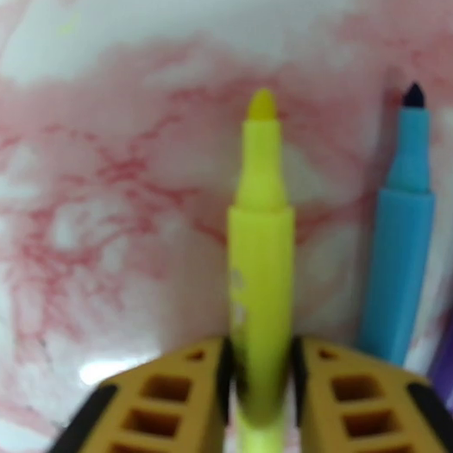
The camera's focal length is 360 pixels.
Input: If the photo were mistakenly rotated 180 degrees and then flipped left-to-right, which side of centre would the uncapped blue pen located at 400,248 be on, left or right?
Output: right
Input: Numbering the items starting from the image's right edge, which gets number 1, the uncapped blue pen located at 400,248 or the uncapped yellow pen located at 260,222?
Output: the uncapped blue pen
